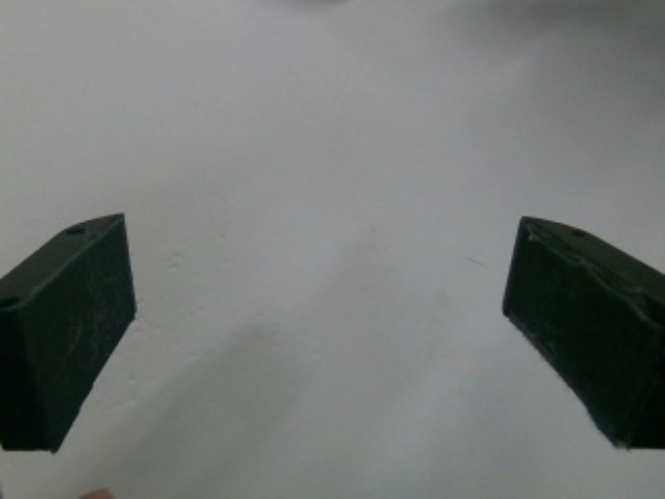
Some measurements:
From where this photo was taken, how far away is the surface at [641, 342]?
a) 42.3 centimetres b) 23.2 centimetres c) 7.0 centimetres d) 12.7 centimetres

c

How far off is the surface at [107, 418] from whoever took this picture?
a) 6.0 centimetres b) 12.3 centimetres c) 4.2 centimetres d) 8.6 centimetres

b

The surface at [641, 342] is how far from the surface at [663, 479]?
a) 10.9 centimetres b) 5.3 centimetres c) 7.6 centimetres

a

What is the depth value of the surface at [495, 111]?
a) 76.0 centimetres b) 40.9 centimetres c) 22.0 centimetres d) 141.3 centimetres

c

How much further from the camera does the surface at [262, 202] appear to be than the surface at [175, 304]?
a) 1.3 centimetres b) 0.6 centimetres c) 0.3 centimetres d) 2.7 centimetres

d

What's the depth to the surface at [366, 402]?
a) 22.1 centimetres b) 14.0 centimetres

b

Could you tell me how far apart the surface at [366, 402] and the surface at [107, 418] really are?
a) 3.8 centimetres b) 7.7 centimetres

b

